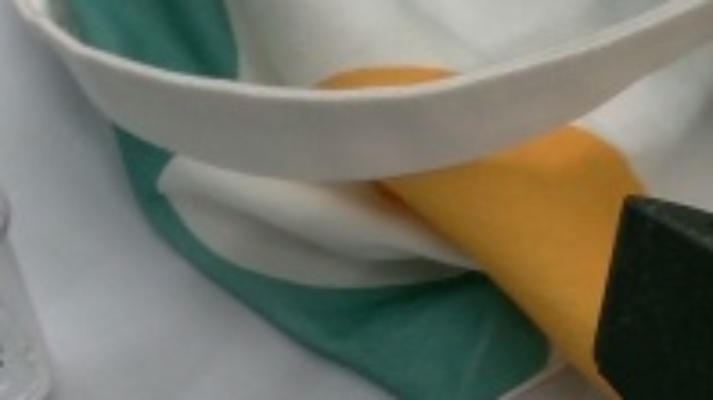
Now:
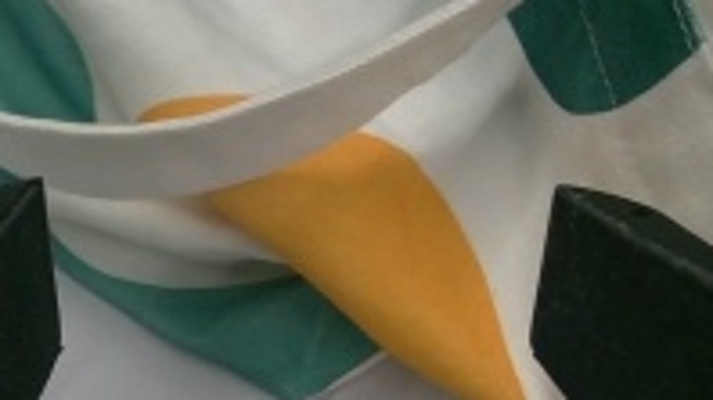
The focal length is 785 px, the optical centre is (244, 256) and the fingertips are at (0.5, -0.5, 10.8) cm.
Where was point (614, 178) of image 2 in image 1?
out of view
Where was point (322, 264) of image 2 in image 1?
[522, 269]
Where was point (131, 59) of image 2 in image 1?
[312, 19]
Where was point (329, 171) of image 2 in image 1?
[536, 163]
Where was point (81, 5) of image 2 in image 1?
out of view
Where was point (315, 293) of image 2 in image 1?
[502, 302]
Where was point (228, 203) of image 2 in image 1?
[414, 191]
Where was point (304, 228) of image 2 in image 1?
[506, 226]
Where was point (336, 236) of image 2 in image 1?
[542, 237]
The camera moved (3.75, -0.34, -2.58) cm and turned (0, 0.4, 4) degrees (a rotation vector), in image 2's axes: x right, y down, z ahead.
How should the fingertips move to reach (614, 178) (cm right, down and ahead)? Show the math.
In image 1: out of view, so can't triangulate
Depth by eye ≈ 18.4 cm
Right of the camera = (x - centre x) * depth / focal length = (614 - 244) * 18.4 / 785 = 8.7 cm
Down from the camera = (y - centre y) * depth / focal length = (178 - 256) * 18.4 / 785 = -1.8 cm
Offset = (right, down, depth) - fingertips = (8.7, -1.8, 18.4) - (0.5, -0.5, 10.8) = (8.2, -1.3, 7.6) cm
Between the fingers? no
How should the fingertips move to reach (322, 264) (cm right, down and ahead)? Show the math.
In image 1: (522, 269)
Lens distortion: small
Corrected for the turn = (522, 269) rotated by (0, -0.4, -4) degrees = (516, 250)
Parallax in x = 516 - 322 = 194 px
Pixels from centre = 516 - 244 = 272 px
Depth = (focal length * move right - pixels from centre * move ahead) / parallax = (785 * 3.75 - 272 * (-2.58)) / 194 = (2943.75 - (-701.76)) / 194 = 3645.51 / 194 = 18.8 cm
Right of the camera = (x - centre x) * depth / focal length = (322 - 244) * 18.8 / 785 = 1.9 cm
Down from the camera = (y - centre y) * depth / focal length = (264 - 256) * 18.8 / 785 = 0.2 cm
Offset = (right, down, depth) - fingertips = (1.9, 0.2, 18.8) - (0.5, -0.5, 10.8) = (1.4, 0.7, 8.0) cm
Between the fingers? no
